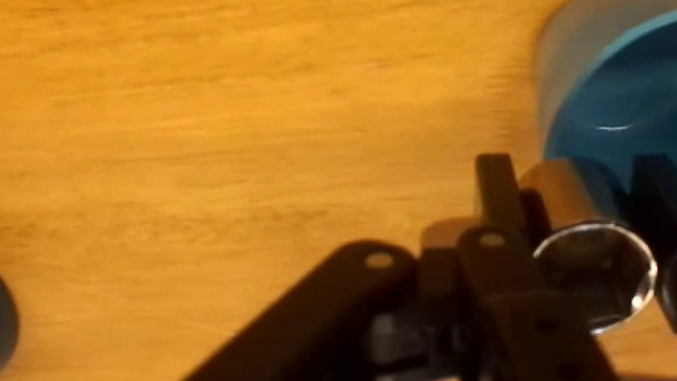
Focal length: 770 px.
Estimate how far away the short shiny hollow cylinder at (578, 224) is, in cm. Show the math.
Physical span ~ 3.6 cm
Opposite edges: (547, 159), (624, 322)
Apparent span = sqrt((624 - 547)**2 + (322 - 159)**2) = 180 px
Depth = focal length * physical span / apparent span = 770 * 3.6 / 180 = 15.4 cm
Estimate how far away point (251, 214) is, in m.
0.28
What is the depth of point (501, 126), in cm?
27.1
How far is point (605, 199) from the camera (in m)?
0.15
